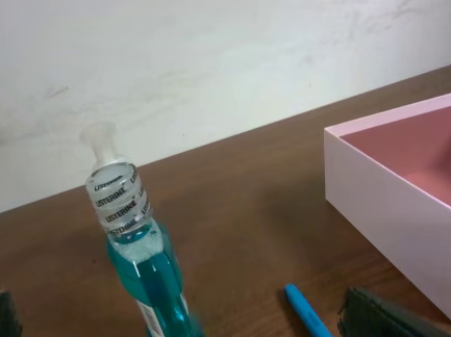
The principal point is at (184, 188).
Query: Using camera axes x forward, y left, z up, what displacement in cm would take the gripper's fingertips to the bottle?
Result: (9.7, 2.4, -0.1)
